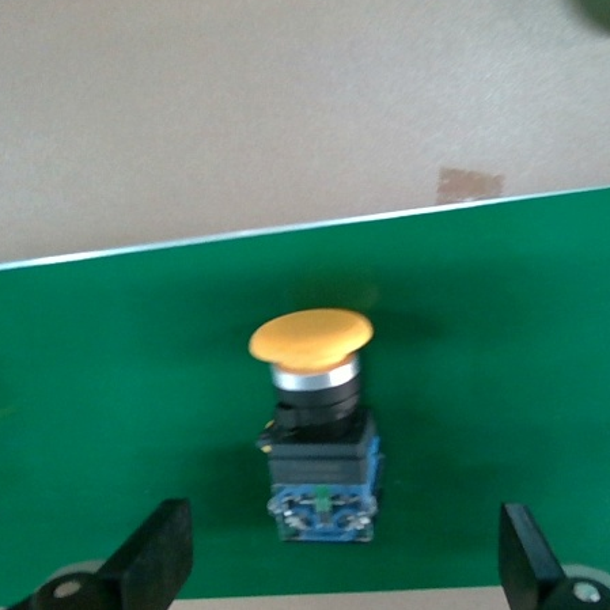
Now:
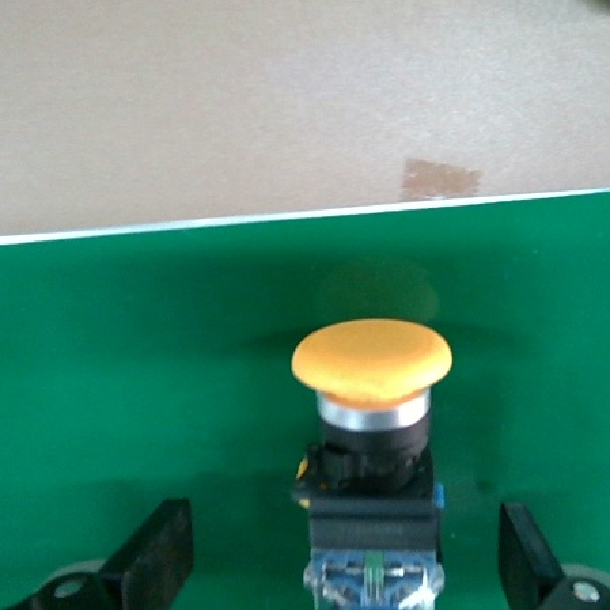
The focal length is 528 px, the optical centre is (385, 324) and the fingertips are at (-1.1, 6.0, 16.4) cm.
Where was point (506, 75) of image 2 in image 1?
[522, 93]
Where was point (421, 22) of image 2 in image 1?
[449, 54]
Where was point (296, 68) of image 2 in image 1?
[347, 99]
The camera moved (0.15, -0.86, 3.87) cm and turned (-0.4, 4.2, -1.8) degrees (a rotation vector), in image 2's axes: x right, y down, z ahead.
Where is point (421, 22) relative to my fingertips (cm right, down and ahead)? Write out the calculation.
Same point in image 1: (449, 54)
Lens distortion: small
Without the rotation = (449, 54) rotated by (0.4, -4.2, 1.8) degrees = (419, 53)
Parallax in y = 53 - 22 = 31 px
Pixels from centre = 53 - 324 = -271 px
Depth = (focal length * move down - pixels from centre * move ahead) / parallax = (528 * (-0.86) - (-271) * 3.87) / 31 = (-454.08 - (-1048.77)) / 31 = 594.69 / 31 = 19.2 cm
Right of the camera = (x - centre x) * depth / focal length = (421 - 385) * 19.2 / 528 = 1.3 cm
Down from the camera = (y - centre y) * depth / focal length = (22 - 324) * 19.2 / 528 = -11.0 cm
Offset = (right, down, depth) - fingertips = (1.3, -11.0, 19.2) - (-1.1, 6.0, 16.4) = (2.4, -17.0, 2.8) cm
Between the fingers? no
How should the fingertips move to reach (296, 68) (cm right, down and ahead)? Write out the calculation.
Same point in image 1: (347, 99)
Lens distortion: small
Without the rotation = (347, 99) rotated by (0.4, -4.2, 1.8) degrees = (315, 91)
Parallax in y = 91 - 68 = 23 px
Pixels from centre = 91 - 324 = -233 px
Depth = (focal length * move down - pixels from centre * move ahead) / parallax = (528 * (-0.86) - (-233) * 3.87) / 23 = (-454.08 - (-901.71)) / 23 = 447.63 / 23 = 19.5 cm
Right of the camera = (x - centre x) * depth / focal length = (296 - 385) * 19.5 / 528 = -3.3 cm
Down from the camera = (y - centre y) * depth / focal length = (68 - 324) * 19.5 / 528 = -9.5 cm
Offset = (right, down, depth) - fingertips = (-3.3, -9.5, 19.5) - (-1.1, 6.0, 16.4) = (-2.2, -15.5, 3.1) cm
Between the fingers? no
